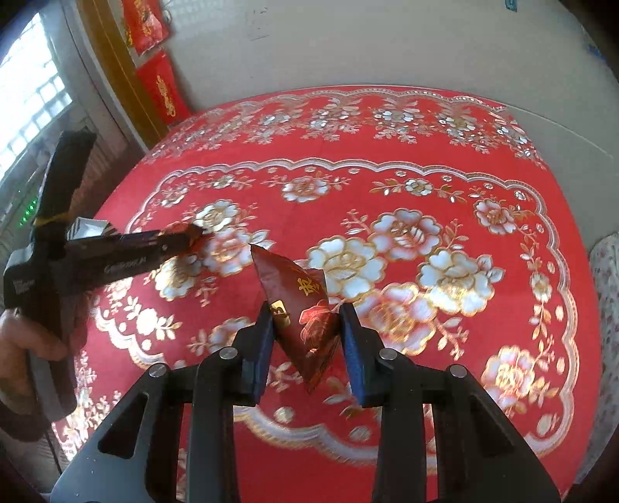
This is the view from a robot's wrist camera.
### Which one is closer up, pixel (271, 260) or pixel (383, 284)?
pixel (271, 260)

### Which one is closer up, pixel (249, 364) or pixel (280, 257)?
pixel (249, 364)

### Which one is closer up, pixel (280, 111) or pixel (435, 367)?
pixel (435, 367)

